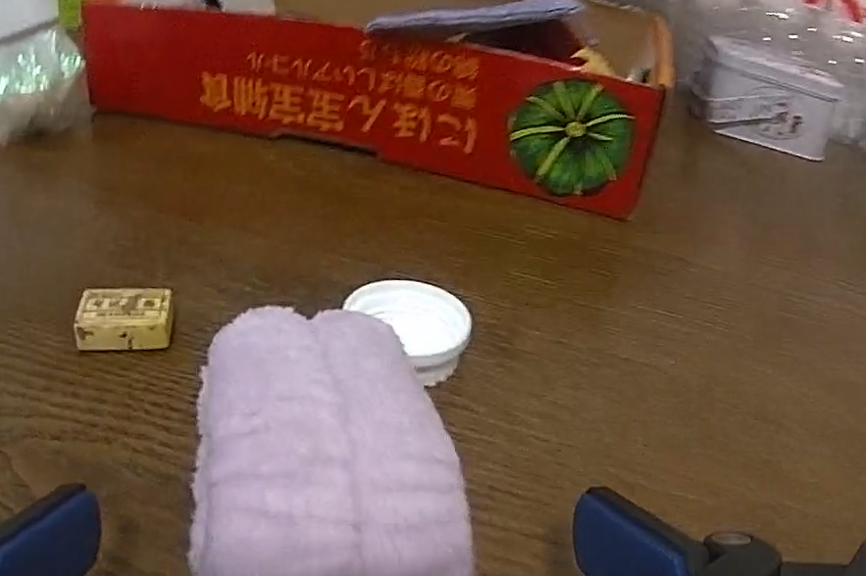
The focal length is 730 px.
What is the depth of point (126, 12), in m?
0.371
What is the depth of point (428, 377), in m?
0.225
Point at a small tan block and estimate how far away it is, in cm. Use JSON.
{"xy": [125, 318], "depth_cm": 22.9}
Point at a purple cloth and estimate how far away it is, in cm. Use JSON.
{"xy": [476, 15], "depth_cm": 30.1}
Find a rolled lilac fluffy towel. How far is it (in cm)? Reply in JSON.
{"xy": [329, 447], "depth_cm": 13.6}
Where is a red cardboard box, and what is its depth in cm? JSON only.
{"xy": [378, 103], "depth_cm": 34.8}
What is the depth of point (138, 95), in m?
0.400
